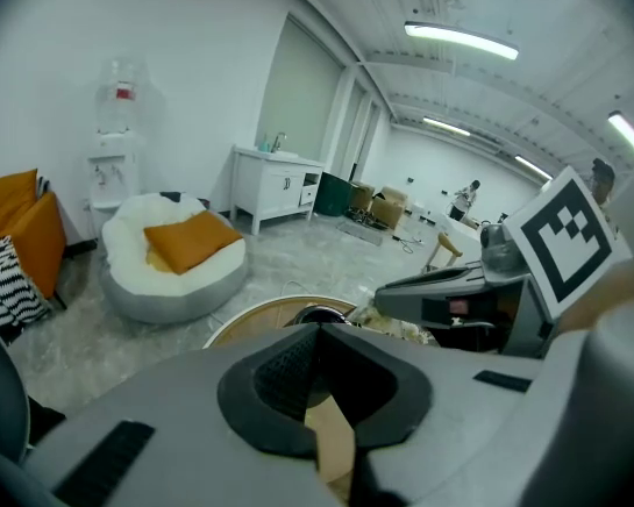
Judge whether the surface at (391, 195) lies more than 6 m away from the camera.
no
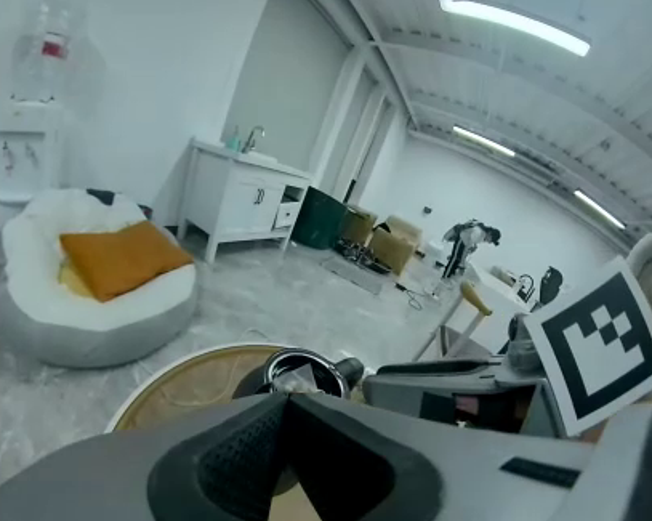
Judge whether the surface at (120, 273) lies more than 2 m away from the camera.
no
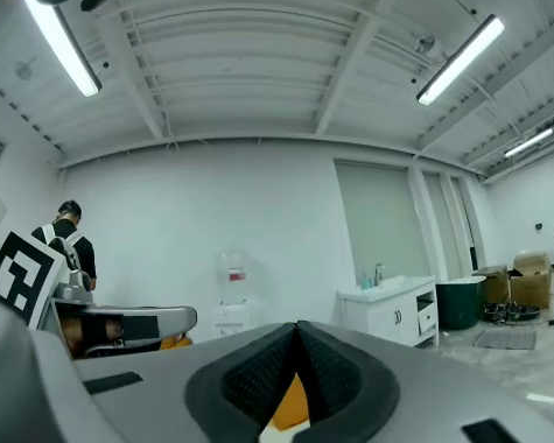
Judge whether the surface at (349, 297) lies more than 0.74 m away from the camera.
yes
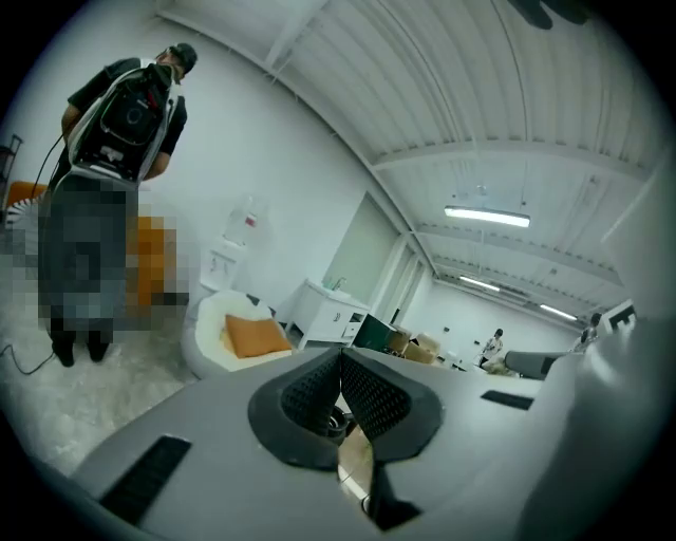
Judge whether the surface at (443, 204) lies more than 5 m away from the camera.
no
